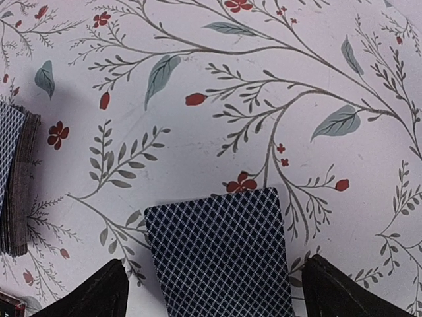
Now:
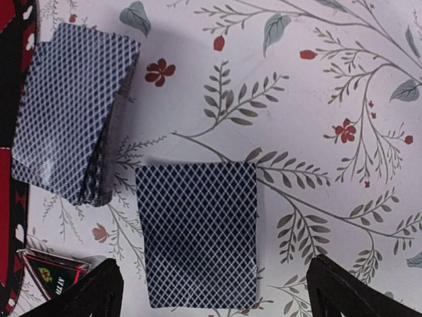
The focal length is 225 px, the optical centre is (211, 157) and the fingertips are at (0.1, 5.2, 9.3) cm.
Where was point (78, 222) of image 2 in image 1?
[13, 266]
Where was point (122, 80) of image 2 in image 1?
[13, 152]
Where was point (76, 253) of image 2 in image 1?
[16, 293]
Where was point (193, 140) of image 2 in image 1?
[82, 202]
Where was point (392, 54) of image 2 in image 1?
[319, 77]
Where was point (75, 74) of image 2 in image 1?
out of view
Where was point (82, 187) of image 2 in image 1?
[0, 241]
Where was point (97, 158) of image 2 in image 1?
[7, 217]
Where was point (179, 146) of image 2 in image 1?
[72, 207]
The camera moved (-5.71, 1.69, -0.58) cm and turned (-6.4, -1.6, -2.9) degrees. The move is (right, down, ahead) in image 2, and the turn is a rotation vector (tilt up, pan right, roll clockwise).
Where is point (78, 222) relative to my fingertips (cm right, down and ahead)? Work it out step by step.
Match in image 1: (13, 266)
Lens distortion: too large to triangulate
Estimated depth ≈ 11.9 cm
Right of the camera ≈ -8.3 cm
Down from the camera ≈ 4.1 cm
From the fingertips = (right, down, depth) - fingertips = (-8.3, 4.1, 11.9) - (0.1, 5.2, 9.3) = (-8.4, -1.1, 2.6) cm
Is that point where the fingertips would close? no
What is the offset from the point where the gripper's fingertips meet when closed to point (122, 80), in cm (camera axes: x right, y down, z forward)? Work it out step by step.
Match in image 1: (13, 152)
Lens distortion: too large to triangulate
Estimated depth ≈ 8.9 cm
Right of the camera ≈ -3.9 cm
Down from the camera ≈ -3.3 cm
From the fingertips = (right, down, depth) - fingertips = (-3.9, -3.3, 8.9) - (0.1, 5.2, 9.3) = (-4.0, -8.5, -0.4) cm
Is that point where the fingertips would close? no
